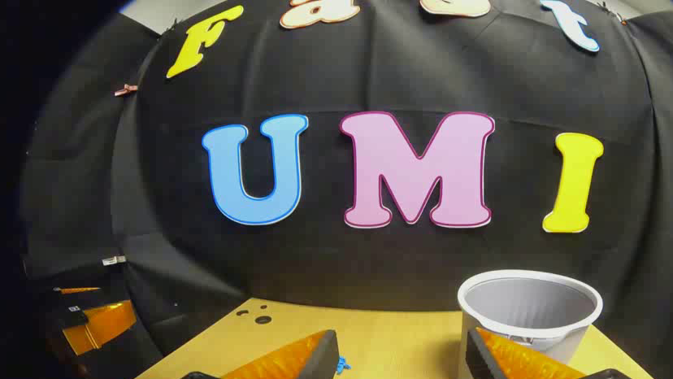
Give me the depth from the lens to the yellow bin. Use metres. Not visible
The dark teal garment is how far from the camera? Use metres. No dark teal garment in view
